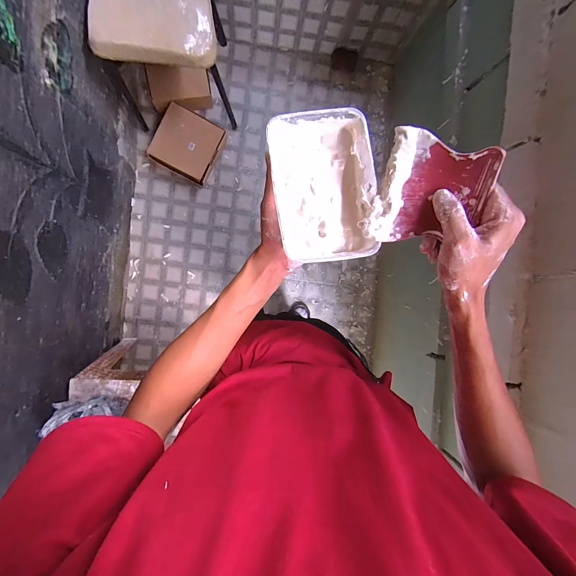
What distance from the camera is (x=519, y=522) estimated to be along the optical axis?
24.3cm

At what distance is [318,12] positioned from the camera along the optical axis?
1.103 meters

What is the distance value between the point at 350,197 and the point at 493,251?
0.164 metres

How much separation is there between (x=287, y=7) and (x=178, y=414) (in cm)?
144.5

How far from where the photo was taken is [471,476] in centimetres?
33.3

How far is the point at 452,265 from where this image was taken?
27.4cm

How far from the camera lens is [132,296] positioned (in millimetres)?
1312

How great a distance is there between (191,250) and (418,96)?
1149mm

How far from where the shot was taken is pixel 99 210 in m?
1.049

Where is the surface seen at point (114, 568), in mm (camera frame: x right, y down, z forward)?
(-91, 147, 147)

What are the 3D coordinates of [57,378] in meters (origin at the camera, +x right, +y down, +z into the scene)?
(-0.740, 0.289, 0.897)

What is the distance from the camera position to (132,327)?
52.22 inches

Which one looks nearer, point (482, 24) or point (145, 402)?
point (145, 402)

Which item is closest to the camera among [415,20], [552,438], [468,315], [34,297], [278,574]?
[278,574]

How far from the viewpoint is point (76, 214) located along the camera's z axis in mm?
915

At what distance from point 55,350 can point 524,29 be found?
1561mm

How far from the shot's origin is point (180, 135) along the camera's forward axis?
1.206 metres

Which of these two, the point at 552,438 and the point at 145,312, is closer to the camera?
the point at 552,438

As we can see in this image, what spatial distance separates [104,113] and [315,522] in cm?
134.1

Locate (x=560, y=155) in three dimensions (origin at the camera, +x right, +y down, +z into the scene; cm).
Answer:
(58.6, -28.4, 60.2)

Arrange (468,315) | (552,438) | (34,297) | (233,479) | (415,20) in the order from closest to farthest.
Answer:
(233,479) < (468,315) < (552,438) < (34,297) < (415,20)

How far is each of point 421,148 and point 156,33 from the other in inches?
37.47

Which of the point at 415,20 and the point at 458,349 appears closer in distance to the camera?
the point at 458,349
